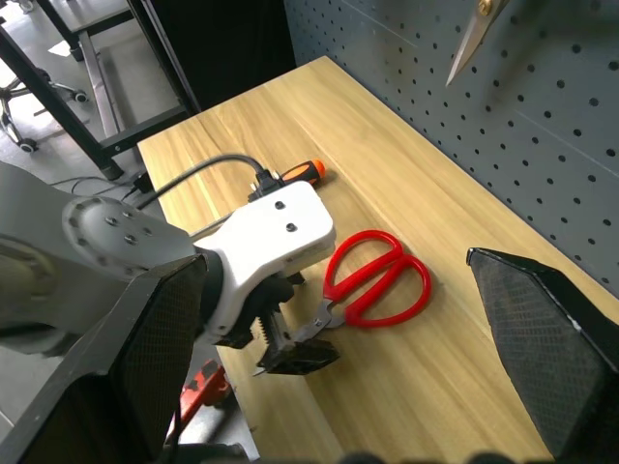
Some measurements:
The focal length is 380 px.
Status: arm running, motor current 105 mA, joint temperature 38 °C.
Q: How far is it from the screwdriver at pixel (295, 173) over to the spot at (504, 325) in cm? A rough figure will do. Answer in a sentence.
A: In the real scene, the screwdriver at pixel (295, 173) and the spot at (504, 325) are separated by 34 centimeters, point to point.
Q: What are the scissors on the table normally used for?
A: Cutting things
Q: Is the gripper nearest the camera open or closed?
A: Wide open
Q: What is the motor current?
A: The motor current is 105 mA.
Q: What's the camera depth reading for the screwdriver at pixel (295, 173) in cm? A rough figure will do. Answer in a sentence.
A: Seen from the camera, the screwdriver at pixel (295, 173) lies at a depth of 41 centimeters.
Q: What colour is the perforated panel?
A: The perforated panel is grey.
